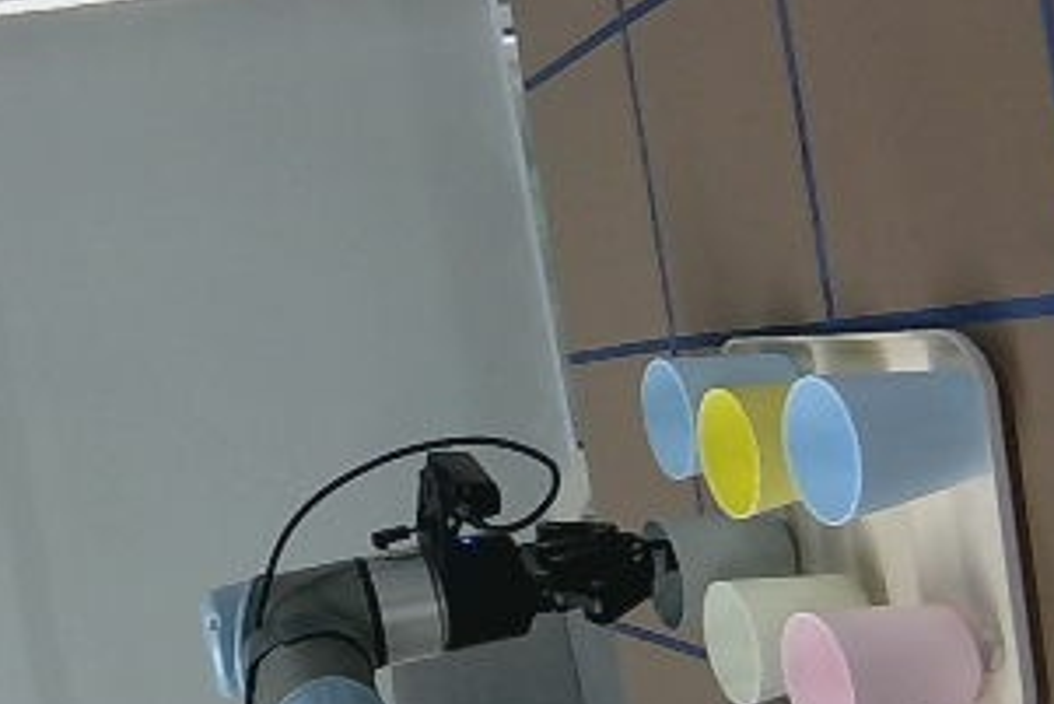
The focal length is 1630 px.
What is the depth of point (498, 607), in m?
1.059
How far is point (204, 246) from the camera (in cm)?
255.2
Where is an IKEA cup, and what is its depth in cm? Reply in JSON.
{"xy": [866, 670], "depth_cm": 84.9}
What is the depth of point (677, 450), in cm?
102.4
